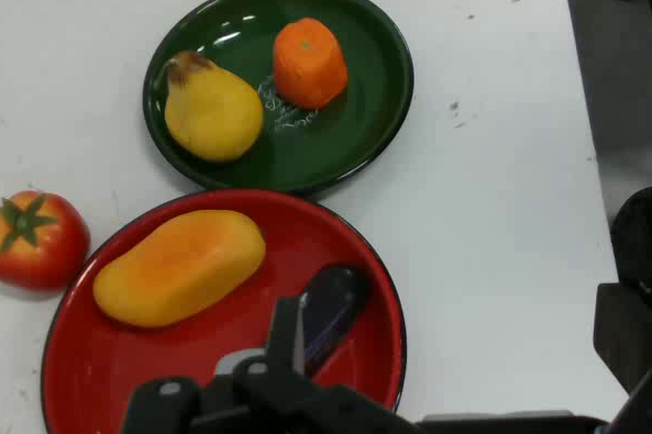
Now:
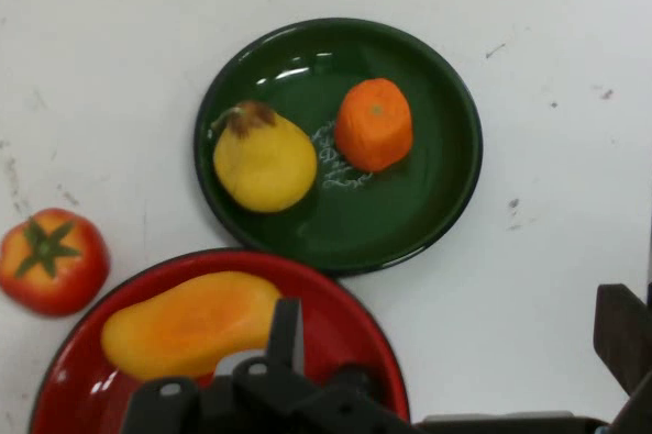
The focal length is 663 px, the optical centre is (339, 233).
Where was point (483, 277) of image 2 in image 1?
[439, 174]
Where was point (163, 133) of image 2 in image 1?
[117, 118]
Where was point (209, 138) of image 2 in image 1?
[158, 110]
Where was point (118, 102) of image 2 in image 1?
[70, 102]
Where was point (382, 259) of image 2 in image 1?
[340, 172]
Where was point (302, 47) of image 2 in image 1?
[230, 14]
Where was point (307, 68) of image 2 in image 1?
[238, 33]
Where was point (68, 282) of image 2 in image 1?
[50, 250]
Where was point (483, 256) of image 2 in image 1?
[435, 157]
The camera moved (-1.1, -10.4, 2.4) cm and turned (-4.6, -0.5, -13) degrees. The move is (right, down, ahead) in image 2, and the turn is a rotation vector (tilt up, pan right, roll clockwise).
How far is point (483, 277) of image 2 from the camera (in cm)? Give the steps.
Same point in image 1: (439, 174)
Lens distortion: small
Corrected for the turn = (439, 174) rotated by (4.6, 0.5, 13) degrees = (463, 145)
Shift in y = 145 - 277 = -132 px
Pixels from centre = 145 - 233 = -88 px
Depth = (focal length * move down - pixels from centre * move ahead) / shift = (663 * (-10.4) - (-88) * 2.4) / (-132) = (-6895.2 - (-211.2)) / (-132) = -6684 / (-132) = 50.6 cm
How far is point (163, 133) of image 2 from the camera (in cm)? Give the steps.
Same point in image 1: (117, 118)
Lens distortion: small
Corrected for the turn = (117, 118) rotated by (4.6, 0.5, 13) degrees = (157, 16)
Shift in y = 16 - 133 = -117 px
Pixels from centre = 16 - 233 = -217 px
Depth = (focal length * move down - pixels from centre * move ahead) / shift = (663 * (-10.4) - (-217) * 2.4) / (-117) = (-6895.2 - (-520.8)) / (-117) = -6374.4 / (-117) = 54.5 cm
